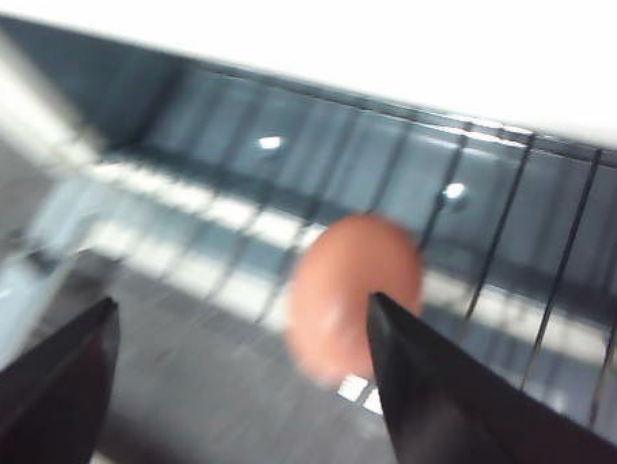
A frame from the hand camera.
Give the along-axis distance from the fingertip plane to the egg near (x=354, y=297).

7.5 cm

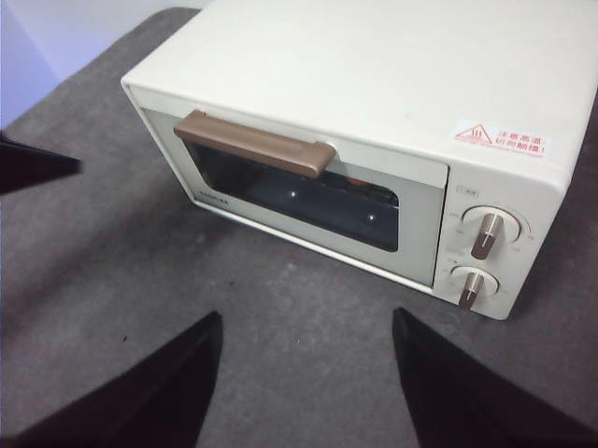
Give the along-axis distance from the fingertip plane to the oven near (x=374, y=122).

18.6 cm

